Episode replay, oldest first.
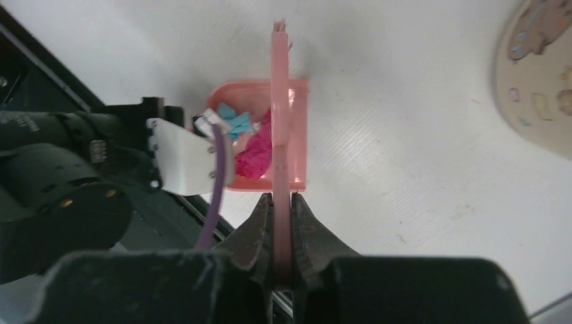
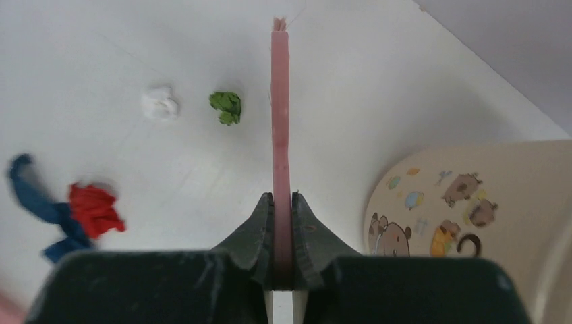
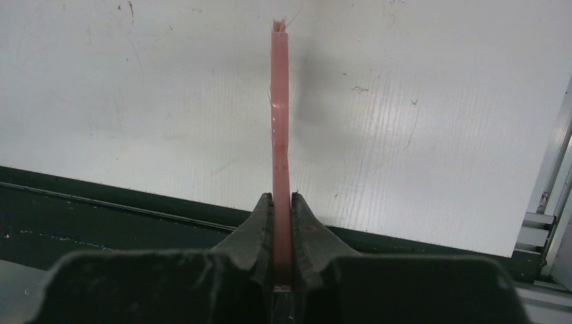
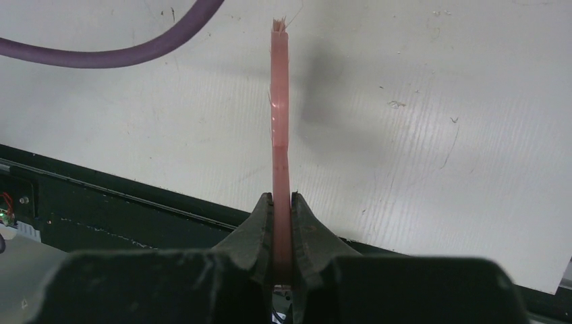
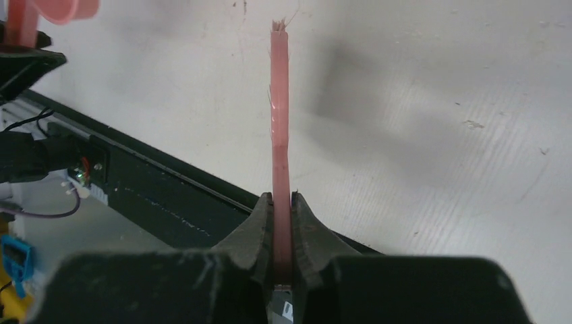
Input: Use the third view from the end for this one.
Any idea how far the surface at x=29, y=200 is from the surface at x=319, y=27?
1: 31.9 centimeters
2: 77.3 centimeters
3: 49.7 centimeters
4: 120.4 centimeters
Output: 3
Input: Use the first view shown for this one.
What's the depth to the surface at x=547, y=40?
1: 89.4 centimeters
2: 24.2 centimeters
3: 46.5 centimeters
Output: 2
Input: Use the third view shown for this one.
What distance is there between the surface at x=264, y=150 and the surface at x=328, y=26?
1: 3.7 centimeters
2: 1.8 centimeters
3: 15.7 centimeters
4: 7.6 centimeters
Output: 3
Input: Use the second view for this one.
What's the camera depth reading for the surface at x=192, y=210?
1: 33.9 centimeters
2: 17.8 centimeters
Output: 1
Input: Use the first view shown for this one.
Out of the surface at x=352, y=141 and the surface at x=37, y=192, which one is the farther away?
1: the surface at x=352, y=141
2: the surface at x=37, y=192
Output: 1
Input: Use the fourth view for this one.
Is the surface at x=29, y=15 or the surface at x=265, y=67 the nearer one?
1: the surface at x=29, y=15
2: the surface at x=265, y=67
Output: 2
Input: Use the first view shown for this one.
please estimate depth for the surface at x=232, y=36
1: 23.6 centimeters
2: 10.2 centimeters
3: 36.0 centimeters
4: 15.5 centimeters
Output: 3
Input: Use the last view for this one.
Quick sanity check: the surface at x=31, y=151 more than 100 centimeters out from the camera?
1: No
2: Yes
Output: 1
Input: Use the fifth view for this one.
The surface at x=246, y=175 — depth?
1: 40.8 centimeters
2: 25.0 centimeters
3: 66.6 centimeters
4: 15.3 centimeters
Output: 1
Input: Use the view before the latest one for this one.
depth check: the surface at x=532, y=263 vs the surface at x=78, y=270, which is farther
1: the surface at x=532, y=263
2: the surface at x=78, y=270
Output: 1
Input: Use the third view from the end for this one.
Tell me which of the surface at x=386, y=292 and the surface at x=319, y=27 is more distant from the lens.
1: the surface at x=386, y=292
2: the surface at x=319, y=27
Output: 2
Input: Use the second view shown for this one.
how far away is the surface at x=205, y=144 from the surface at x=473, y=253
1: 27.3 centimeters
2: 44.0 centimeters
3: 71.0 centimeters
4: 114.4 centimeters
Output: 1
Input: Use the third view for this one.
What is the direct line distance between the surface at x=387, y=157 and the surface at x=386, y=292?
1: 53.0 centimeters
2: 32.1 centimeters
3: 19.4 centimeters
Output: 2
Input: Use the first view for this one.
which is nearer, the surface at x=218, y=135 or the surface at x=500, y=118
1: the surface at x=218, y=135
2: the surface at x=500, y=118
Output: 1
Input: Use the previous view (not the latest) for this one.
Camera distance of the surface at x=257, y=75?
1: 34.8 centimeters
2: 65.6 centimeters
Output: 1
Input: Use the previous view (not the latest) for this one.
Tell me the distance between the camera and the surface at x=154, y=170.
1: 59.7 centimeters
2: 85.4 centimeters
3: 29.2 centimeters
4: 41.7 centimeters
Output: 4
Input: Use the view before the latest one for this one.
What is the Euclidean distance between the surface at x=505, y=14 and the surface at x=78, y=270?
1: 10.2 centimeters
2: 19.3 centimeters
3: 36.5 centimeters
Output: 3
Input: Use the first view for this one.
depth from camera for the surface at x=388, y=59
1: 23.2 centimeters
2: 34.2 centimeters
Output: 2
